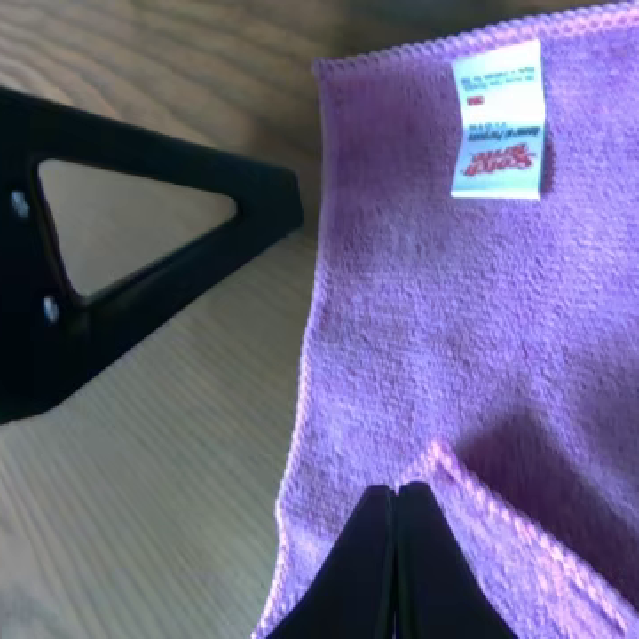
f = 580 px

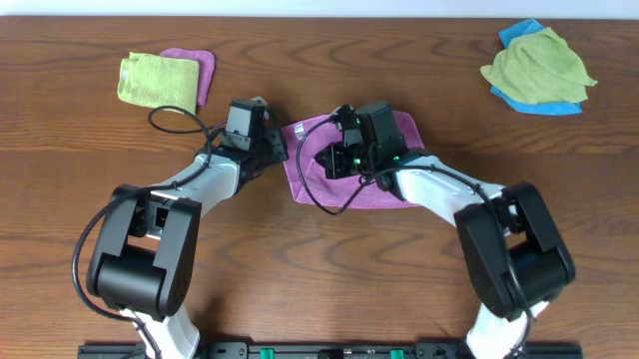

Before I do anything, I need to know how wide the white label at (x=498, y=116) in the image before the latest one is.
2.1 cm

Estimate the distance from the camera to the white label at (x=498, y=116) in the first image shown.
13.8 cm

